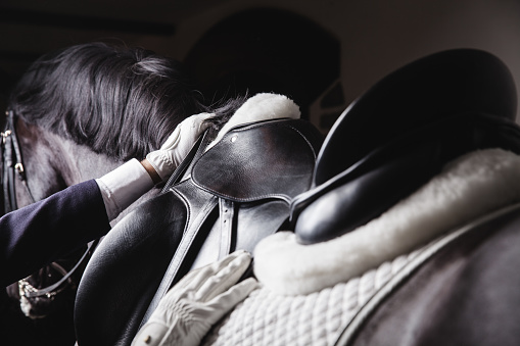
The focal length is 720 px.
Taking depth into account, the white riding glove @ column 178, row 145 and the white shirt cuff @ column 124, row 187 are 0.13m apart.
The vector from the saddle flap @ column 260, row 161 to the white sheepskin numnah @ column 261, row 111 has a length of 0.12m.
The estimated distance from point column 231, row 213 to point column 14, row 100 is 0.78m.
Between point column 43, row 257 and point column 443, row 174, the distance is 0.68m.
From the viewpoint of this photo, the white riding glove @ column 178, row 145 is 1.33m away.
